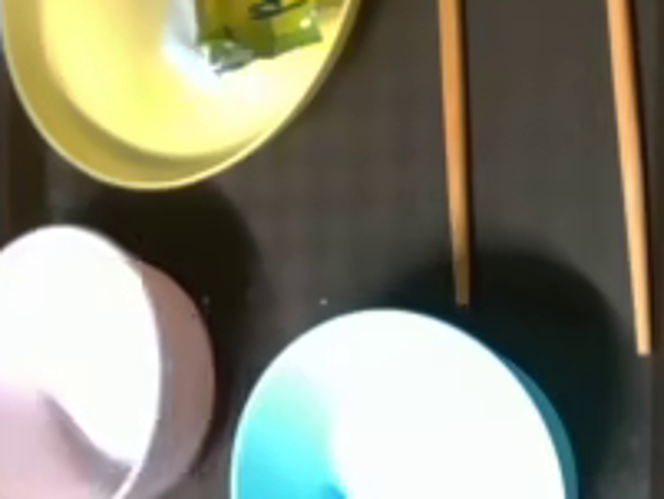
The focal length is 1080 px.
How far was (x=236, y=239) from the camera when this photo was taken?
42.6 centimetres

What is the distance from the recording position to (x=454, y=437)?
0.37 m

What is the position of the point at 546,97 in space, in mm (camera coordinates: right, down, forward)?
(72, -50, 360)

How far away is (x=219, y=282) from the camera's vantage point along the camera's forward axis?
43.0 centimetres

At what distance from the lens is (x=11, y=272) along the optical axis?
427mm

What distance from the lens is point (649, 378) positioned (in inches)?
13.25

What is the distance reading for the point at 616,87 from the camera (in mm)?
344

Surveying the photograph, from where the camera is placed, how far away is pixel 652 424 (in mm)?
335

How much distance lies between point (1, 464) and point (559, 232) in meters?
0.25

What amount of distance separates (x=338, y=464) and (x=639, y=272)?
12.8 cm

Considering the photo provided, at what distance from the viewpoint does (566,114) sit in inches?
14.01

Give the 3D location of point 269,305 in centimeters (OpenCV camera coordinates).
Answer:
(-2.4, 2.2, 41.7)

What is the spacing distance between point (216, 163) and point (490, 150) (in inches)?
4.43

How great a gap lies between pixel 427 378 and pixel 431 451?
1.06 inches

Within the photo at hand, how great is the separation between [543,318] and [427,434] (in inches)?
2.31

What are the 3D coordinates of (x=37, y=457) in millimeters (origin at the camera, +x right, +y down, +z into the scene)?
(-125, 89, 453)

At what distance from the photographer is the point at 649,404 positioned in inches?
13.23
